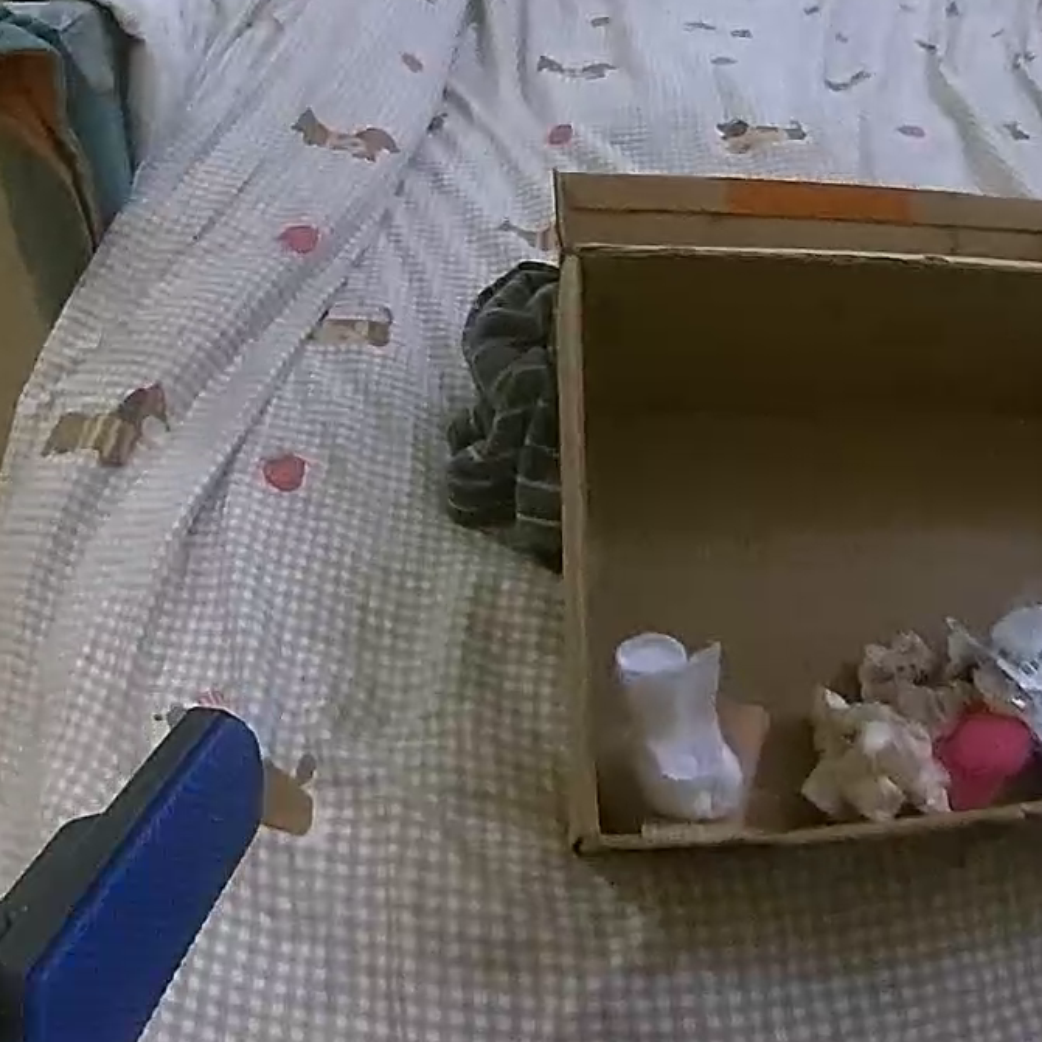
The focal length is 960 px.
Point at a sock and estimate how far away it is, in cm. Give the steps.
Pixel: (680, 725)
Edges: (626, 739), (719, 721)
Apparent size = √((719 - 626)² + (739 - 721)²) = 95 px
Real size ≈ 3.0 cm
Distance from the camera = focal length · real size / apparent size = 960 · 3.0 / 95 = 30.3 cm
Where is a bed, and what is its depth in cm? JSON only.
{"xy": [828, 62], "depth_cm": 91.6}
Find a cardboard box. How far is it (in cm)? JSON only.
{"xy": [921, 451], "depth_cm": 40.4}
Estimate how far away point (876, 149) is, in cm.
74.4
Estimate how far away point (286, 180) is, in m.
0.562
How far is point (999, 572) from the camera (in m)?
0.380
